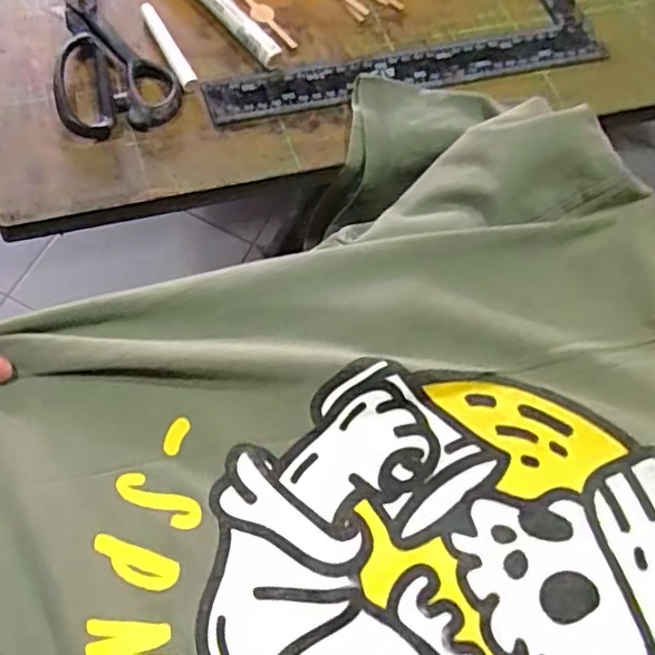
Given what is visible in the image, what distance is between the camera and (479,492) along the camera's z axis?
14.08 inches

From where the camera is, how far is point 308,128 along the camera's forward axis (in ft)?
1.528

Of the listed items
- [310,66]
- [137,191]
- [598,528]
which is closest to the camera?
[598,528]

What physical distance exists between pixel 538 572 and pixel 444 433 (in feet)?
0.268

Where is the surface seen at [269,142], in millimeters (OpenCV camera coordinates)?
(-42, -124, 450)

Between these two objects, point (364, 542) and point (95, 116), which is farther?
point (95, 116)

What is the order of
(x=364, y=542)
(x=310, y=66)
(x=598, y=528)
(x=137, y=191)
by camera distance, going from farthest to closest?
(x=310, y=66) > (x=137, y=191) > (x=598, y=528) > (x=364, y=542)

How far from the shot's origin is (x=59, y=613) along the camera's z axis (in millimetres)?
267

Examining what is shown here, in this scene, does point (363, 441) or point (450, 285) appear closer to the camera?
point (363, 441)

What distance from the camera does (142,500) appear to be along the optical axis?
31.0 centimetres

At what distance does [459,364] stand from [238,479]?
0.140 meters

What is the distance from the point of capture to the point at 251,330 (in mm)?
365

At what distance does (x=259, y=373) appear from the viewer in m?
0.348

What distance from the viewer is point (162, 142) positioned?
0.427 metres

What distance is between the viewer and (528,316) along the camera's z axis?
1.333 feet

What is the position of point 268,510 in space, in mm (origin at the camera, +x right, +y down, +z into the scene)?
(-30, 92, 320)

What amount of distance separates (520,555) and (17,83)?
1.409 ft

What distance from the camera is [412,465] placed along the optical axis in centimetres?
35.6

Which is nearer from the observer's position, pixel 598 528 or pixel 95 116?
pixel 598 528

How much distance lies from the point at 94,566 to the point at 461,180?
12.66 inches

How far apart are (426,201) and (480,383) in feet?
0.433

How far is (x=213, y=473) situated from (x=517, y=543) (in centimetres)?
16.0

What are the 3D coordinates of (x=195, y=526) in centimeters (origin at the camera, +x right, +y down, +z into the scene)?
(-6.6, 10.0, 31.1)
